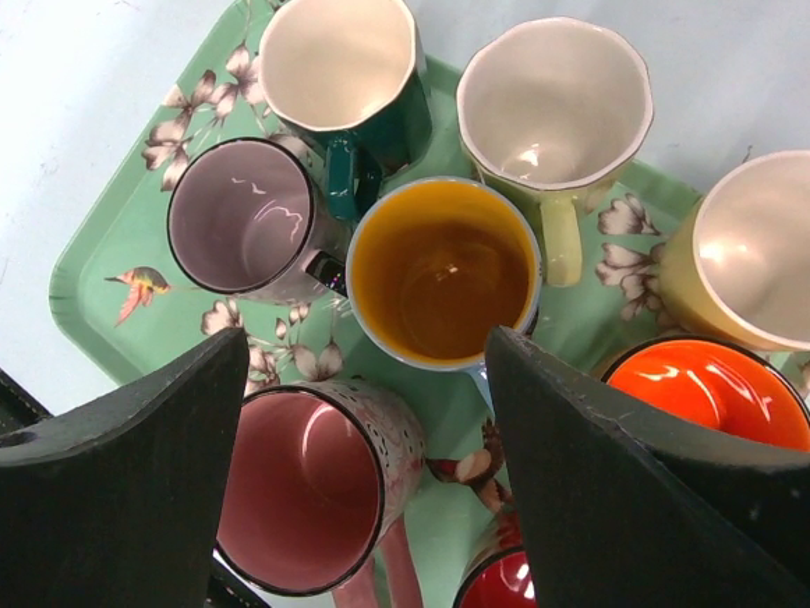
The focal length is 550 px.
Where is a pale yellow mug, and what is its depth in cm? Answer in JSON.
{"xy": [734, 279], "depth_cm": 30.5}
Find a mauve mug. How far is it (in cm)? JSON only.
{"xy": [247, 223], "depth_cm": 37.8}
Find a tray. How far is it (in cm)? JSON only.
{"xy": [117, 253], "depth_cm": 41.8}
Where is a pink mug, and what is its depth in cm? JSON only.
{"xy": [325, 474], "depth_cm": 33.8}
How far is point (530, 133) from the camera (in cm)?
32.8
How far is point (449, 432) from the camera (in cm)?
33.3
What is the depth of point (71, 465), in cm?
6.3
